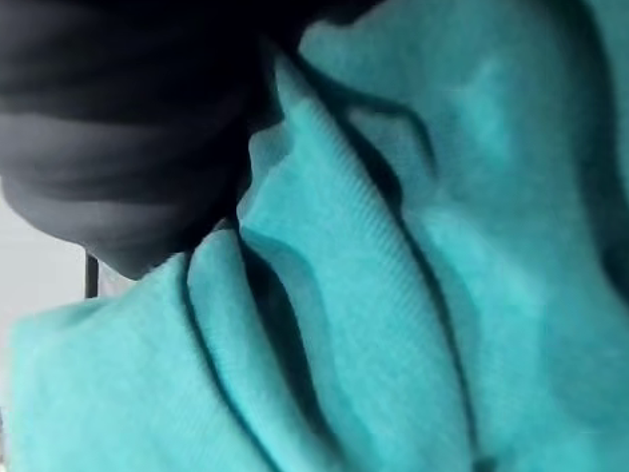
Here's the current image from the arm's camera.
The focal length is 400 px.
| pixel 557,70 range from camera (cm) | 4.5 |
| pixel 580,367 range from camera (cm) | 4.4 |
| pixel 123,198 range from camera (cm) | 6.1 |
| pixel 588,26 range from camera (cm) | 4.5 |
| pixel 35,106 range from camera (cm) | 5.0 |
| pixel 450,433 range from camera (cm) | 4.5 |
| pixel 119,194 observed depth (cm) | 6.0 |
